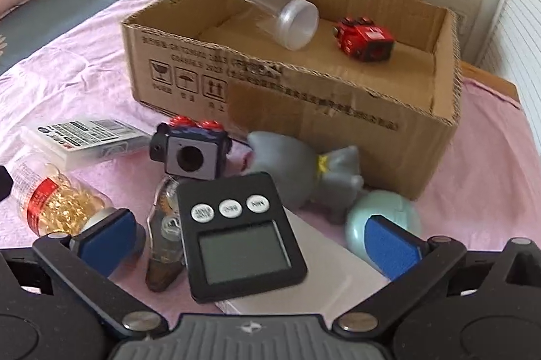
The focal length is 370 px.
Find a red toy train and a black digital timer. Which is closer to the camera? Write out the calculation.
Red toy train: at (362, 41), depth: about 35.4 cm
Black digital timer: at (237, 234), depth: about 16.9 cm
Comparison: 16.9 < 35.4
Closer: black digital timer
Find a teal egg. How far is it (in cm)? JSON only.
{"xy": [390, 205], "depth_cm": 22.2}
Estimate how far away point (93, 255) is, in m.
0.098
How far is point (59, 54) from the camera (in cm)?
37.3
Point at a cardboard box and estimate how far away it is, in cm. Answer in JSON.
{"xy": [198, 58], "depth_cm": 25.2}
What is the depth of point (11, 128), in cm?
28.2
